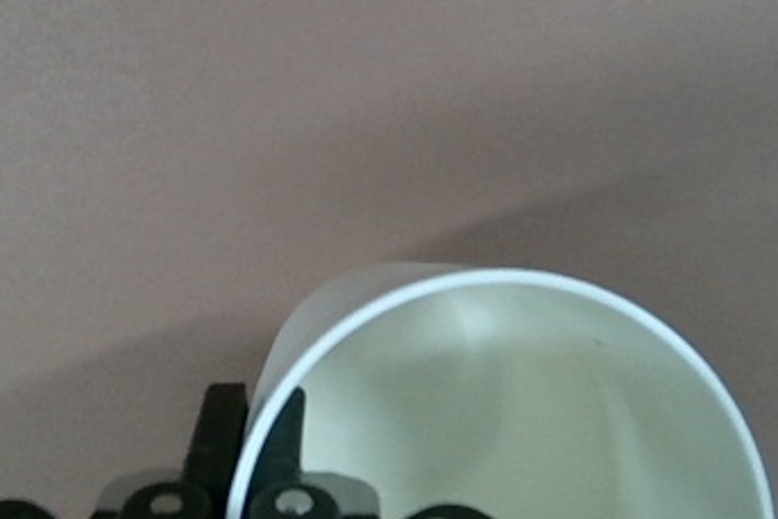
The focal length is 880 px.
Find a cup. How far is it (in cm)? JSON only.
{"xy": [522, 397], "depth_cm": 19.3}
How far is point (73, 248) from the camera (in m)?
0.26
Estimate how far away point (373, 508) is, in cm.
12.3
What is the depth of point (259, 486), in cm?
13.0
